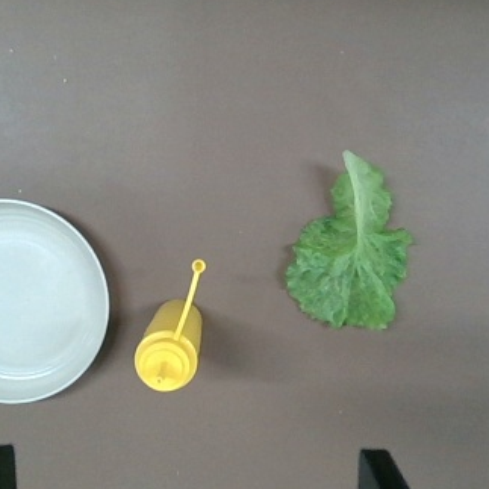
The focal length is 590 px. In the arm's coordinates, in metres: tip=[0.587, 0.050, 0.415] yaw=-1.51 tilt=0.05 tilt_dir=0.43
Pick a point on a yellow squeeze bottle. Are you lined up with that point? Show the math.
Yellow squeeze bottle: at (168, 358)
Where the gripper would land: (224, 280)
Offset right in the picture ≈ -0.038 m
Offset up in the picture ≈ -0.038 m
Picture right, in the arm's axes = (cos(yaw), sin(yaw)) = (cos(-1.51), sin(-1.51)) = (0.061, -0.998)
Picture up, in the arm's axes = (-sin(yaw), cos(yaw)) = (0.998, 0.061)
Move = offset right · picture right + offset up · picture up = -0.038 · (0.061, -0.998) + (-0.038) · (0.998, 0.061) = (-0.040, 0.036) m
Target = tip + move = (0.587, 0.050) + (-0.040, 0.036) = (0.547, 0.086) m
Distance to move = √((-0.040)² + 0.036²) = 0.054 m
Lined up (within 0.02 m)? 0.054 ≥ 0.02, so no
